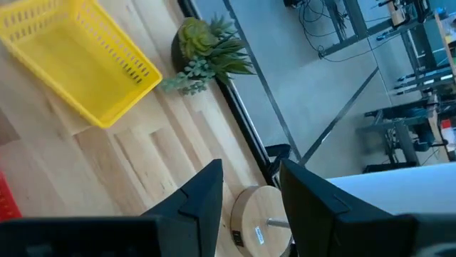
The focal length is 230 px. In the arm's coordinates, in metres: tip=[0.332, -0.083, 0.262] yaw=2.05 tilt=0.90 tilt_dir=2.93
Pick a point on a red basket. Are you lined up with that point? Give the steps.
Red basket: pixel (10, 213)
Spot straight below the gripper: (113, 187)
Gap right in the picture ≈ -0.098 m
Gap up in the picture ≈ -0.029 m
Picture right, in the arm's axes = (cos(yaw), sin(yaw)) = (cos(2.05), sin(2.05)) = (-0.461, 0.887)
Picture up, in the arm's axes = (-sin(yaw), cos(yaw)) = (-0.887, -0.461)
Move = gap right * picture right + gap up * picture up = -0.098 * (-0.461, 0.887) + (-0.029) * (-0.887, -0.461) = (0.071, -0.074) m
New position = tip + move = (0.332, -0.083) + (0.071, -0.074) = (0.403, -0.157) m
Length of the move = sqrt(0.071^2 + (-0.074)^2) = 0.103 m
Lined up (within 0.02 m)? 0.103 >= 0.02, so no
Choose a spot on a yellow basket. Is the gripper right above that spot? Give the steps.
Yellow basket: pixel (62, 36)
Spot straight below the gripper: (113, 187)
Gap right in the picture ≈ -0.093 m
Gap up in the picture ≈ 0.197 m
Picture right, in the arm's axes = (cos(yaw), sin(yaw)) = (cos(2.05), sin(2.05)) = (-0.461, 0.887)
Picture up, in the arm's axes = (-sin(yaw), cos(yaw)) = (-0.887, -0.461)
Move = gap right * picture right + gap up * picture up = -0.093 * (-0.461, 0.887) + 0.197 * (-0.887, -0.461) = (-0.132, -0.173) m
New position = tip + move = (0.332, -0.083) + (-0.132, -0.173) = (0.200, -0.256) m
Length of the move = sqrt((-0.132)^2 + (-0.173)^2) = 0.218 m
Lined up (within 0.02 m)? 0.218 >= 0.02, so no
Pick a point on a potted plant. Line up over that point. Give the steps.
Potted plant: pixel (208, 56)
Spot straight below the gripper: (113, 187)
Gap right in the picture ≈ 0.102 m
Gap up in the picture ≈ 0.211 m
Picture right, in the arm's axes = (cos(yaw), sin(yaw)) = (cos(2.05), sin(2.05)) = (-0.461, 0.887)
Picture up, in the arm's axes = (-sin(yaw), cos(yaw)) = (-0.887, -0.461)
Move = gap right * picture right + gap up * picture up = 0.102 * (-0.461, 0.887) + 0.211 * (-0.887, -0.461) = (-0.234, -0.007) m
New position = tip + move = (0.332, -0.083) + (-0.234, -0.007) = (0.098, -0.090) m
Length of the move = sqrt((-0.234)^2 + (-0.007)^2) = 0.234 m
Lined up before the move (within 0.02 m)? 0.234 >= 0.02, so no
